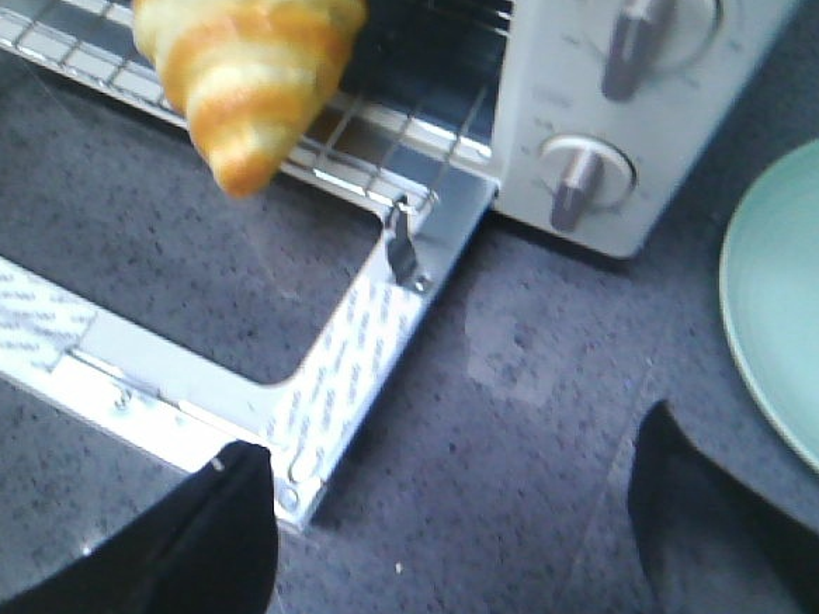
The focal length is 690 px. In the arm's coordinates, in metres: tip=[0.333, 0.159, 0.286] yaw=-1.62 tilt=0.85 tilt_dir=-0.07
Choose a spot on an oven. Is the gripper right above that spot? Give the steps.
Oven: at (555, 101)
Where the gripper would land: (443, 590)
Error right in the picture ≈ 0.038 m
Error up in the picture ≈ 0.137 m
Picture right, in the arm's axes = (cos(yaw), sin(yaw)) = (cos(-1.62), sin(-1.62)) = (-0.049, -0.999)
Picture up, in the arm's axes = (-sin(yaw), cos(yaw)) = (0.999, -0.049)
Move = error right × picture right + error up × picture up = 0.038 × (-0.049, -0.999) + 0.137 × (0.999, -0.049) = (0.135, -0.045) m
Target = tip + move = (0.333, 0.159) + (0.135, -0.045) = (0.468, 0.114) m
Distance to move = √(0.135² + (-0.045)²) = 0.142 m
Lined up (within 0.02 m)? 0.142 ≥ 0.02, so no
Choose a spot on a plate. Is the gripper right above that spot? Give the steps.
Plate: at (805, 252)
Where the gripper would land: (443, 590)
Error right in the picture ≈ 0.170 m
Error up in the picture ≈ 0.142 m
Picture right, in the arm's axes = (cos(yaw), sin(yaw)) = (cos(-1.62), sin(-1.62)) = (-0.049, -0.999)
Picture up, in the arm's axes = (-sin(yaw), cos(yaw)) = (0.999, -0.049)
Move = error right × picture right + error up × picture up = 0.170 × (-0.049, -0.999) + 0.142 × (0.999, -0.049) = (0.134, -0.177) m
Target = tip + move = (0.333, 0.159) + (0.134, -0.177) = (0.467, -0.018) m
Distance to move = √(0.134² + (-0.177)²) = 0.222 m
Lined up (within 0.02 m)? 0.222 ≥ 0.02, so no
